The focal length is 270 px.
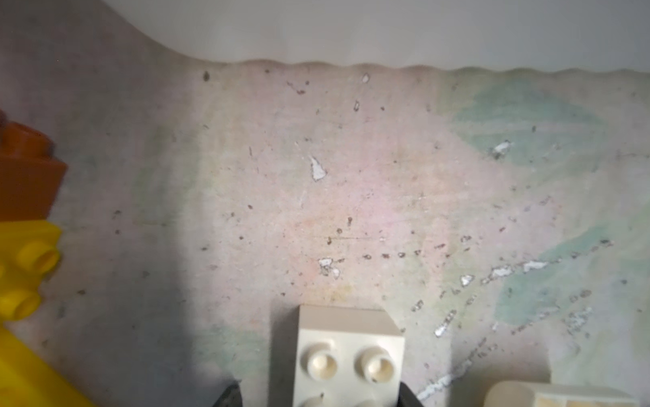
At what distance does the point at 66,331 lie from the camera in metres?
0.088

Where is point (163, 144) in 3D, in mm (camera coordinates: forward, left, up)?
(90, 53, 18)

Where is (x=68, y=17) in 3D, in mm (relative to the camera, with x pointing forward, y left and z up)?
(88, 80, 53)

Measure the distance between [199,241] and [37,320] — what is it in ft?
0.204

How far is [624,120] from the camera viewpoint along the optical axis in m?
0.101

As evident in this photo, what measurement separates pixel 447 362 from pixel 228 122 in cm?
11.2

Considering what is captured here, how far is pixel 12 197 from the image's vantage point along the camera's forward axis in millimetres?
73

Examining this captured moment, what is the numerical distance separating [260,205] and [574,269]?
0.117m

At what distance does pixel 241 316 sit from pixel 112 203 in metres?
0.056

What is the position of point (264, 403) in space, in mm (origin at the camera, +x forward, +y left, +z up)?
(93, 22, -69)

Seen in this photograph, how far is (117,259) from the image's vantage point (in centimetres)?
8.9

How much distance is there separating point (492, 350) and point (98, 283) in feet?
0.474

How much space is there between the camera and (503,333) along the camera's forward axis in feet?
0.326

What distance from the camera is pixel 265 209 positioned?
0.304 feet

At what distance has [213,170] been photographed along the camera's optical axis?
91mm

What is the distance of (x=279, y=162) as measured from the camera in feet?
0.304

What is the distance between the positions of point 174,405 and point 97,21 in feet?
0.402

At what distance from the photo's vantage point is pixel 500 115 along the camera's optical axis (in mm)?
98
